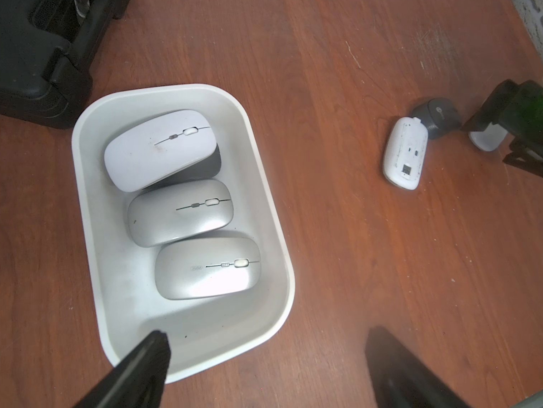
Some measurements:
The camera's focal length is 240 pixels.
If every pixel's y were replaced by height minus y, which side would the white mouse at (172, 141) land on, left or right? Left.
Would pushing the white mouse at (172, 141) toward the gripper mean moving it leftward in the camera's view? No.
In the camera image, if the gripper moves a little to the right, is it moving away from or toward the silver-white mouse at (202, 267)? Away from.
